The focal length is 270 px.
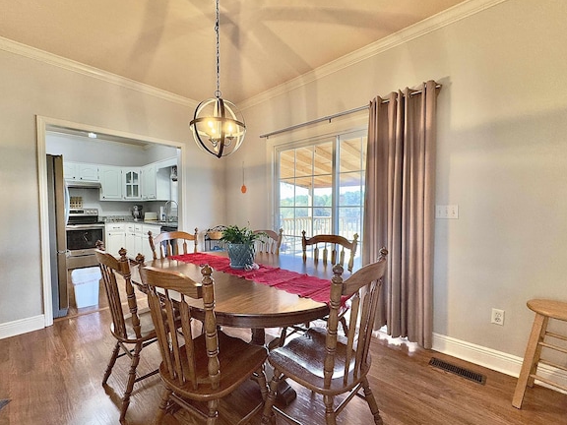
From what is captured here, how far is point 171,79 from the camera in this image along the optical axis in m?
3.18

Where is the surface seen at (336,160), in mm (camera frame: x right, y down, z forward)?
(577, -565, 2963)

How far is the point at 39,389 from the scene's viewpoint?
1.74m

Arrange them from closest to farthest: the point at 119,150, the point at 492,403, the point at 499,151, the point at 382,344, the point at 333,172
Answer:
1. the point at 492,403
2. the point at 499,151
3. the point at 382,344
4. the point at 333,172
5. the point at 119,150

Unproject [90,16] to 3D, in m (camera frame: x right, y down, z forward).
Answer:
(-1.52, -1.54, 2.13)

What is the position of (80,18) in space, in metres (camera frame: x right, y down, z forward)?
(-1.61, -1.54, 2.15)

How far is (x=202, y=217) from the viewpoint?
3.99 metres

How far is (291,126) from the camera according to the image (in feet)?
10.7

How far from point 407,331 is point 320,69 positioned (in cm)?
274

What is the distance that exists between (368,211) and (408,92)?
1040 mm

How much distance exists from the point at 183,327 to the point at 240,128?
1.55 meters

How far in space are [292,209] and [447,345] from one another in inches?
81.8

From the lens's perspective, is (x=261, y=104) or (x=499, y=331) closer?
(x=499, y=331)

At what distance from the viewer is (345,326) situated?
6.58ft

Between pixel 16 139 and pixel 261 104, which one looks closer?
pixel 16 139

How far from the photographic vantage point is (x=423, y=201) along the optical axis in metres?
2.18

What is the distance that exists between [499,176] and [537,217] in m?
0.36

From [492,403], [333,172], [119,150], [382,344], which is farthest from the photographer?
[119,150]

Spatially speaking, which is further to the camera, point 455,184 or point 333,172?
point 333,172

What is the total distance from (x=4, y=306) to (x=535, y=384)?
14.2 ft

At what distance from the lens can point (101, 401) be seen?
64.1 inches

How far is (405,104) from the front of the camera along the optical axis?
225cm

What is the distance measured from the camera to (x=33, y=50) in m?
2.56
